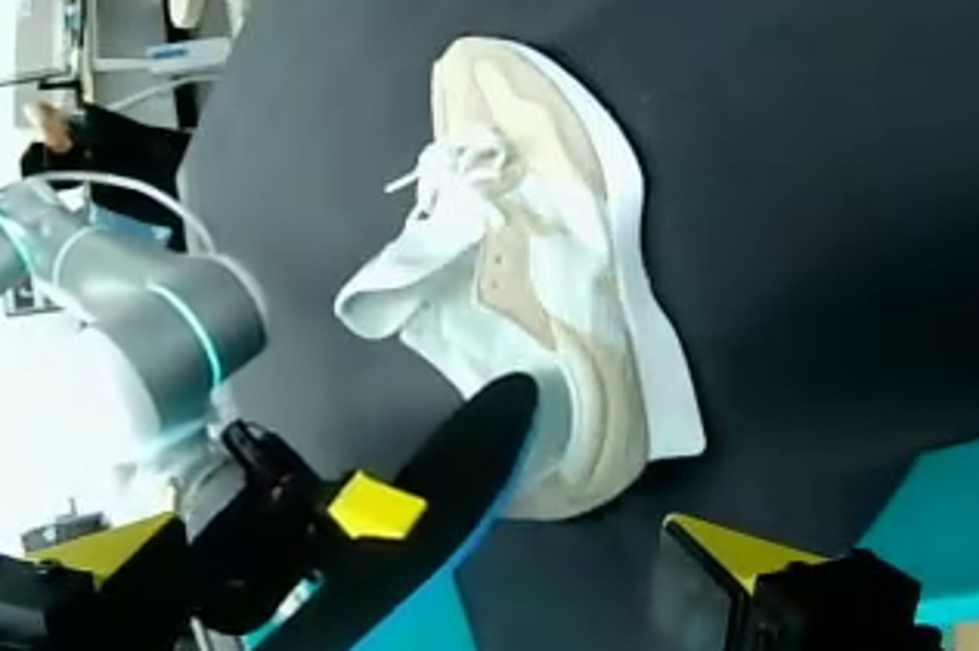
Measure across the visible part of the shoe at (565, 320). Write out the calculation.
Physical size ~ 21.2 cm
Edge pixels: (423, 158), (682, 454)
Size in pixels = sqrt((682 - 423)**2 + (454 - 158)**2) = 393 px
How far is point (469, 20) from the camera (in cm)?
45.2
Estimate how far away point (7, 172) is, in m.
2.996
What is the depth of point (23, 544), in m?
2.354
